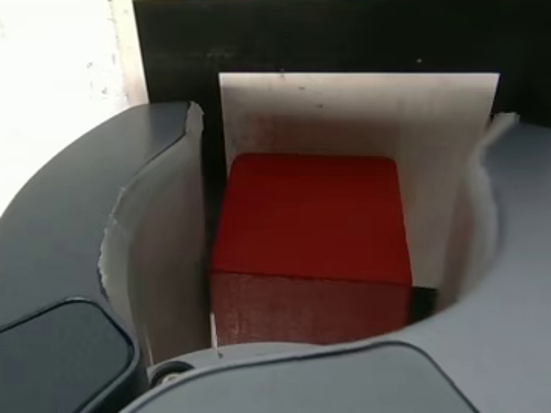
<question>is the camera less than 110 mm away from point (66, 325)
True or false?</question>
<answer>True.</answer>
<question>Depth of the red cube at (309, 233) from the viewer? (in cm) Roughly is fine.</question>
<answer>13 cm.</answer>
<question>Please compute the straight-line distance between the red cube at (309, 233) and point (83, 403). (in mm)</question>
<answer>72 mm.</answer>
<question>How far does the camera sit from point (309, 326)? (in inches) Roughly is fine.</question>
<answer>5 in.</answer>
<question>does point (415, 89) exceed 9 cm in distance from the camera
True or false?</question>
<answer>True.</answer>
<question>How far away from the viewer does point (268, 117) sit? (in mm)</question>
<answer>145 mm.</answer>
